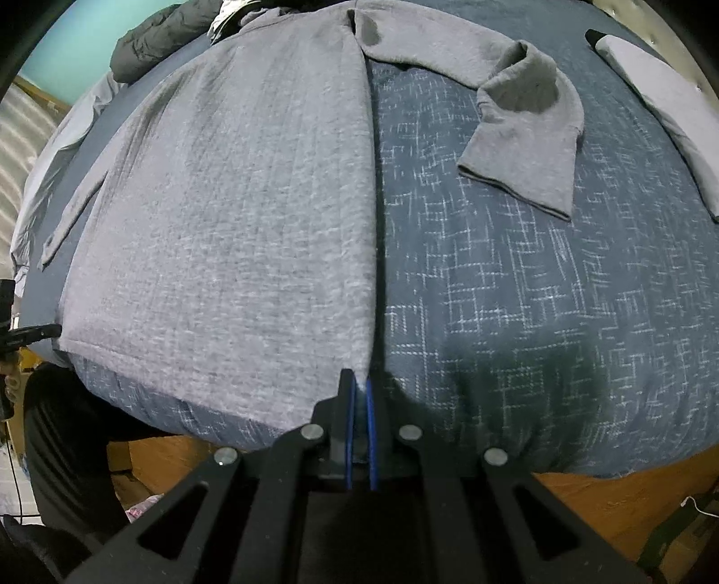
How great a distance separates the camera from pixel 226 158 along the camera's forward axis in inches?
7.26

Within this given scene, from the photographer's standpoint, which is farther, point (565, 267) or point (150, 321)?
point (150, 321)

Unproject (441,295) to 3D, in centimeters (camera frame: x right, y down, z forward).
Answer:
(3.6, -0.5, 11.7)

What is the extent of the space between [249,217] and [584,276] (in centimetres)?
19.2

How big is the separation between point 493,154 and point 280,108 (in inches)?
7.25

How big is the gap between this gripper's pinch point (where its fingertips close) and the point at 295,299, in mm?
53

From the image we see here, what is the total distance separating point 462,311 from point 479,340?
0.58 inches

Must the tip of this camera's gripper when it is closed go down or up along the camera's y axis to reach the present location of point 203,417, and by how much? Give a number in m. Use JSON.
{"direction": "down", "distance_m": 0.027}

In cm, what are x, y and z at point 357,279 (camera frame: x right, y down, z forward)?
(-0.1, -1.3, 12.9)

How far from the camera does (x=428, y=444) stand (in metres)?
0.07

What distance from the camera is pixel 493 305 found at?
109 mm

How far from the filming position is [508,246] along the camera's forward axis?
11.3 cm

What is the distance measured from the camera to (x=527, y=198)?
0.11 meters

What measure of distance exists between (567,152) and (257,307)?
0.689ft

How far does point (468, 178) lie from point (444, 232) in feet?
0.13

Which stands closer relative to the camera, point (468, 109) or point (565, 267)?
point (565, 267)

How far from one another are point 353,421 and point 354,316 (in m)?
0.05

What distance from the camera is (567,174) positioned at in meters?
0.11

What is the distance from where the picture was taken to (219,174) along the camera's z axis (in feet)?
0.59

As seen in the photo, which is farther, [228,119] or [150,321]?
[228,119]

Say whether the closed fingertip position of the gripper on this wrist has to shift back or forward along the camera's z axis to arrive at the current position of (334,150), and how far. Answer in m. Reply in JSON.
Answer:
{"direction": "forward", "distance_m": 0.030}

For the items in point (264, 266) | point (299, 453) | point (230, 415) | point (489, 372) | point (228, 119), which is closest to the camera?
point (299, 453)

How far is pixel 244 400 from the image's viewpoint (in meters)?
0.13

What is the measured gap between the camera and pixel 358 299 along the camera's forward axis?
12.5 centimetres

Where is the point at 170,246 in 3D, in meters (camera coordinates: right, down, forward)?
(-0.146, -0.048, 0.173)

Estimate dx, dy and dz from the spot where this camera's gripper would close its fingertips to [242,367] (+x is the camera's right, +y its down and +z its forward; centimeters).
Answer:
(-6.1, -0.6, 0.3)

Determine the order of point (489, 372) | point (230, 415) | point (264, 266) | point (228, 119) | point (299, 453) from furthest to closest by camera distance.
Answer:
point (228, 119)
point (264, 266)
point (230, 415)
point (489, 372)
point (299, 453)
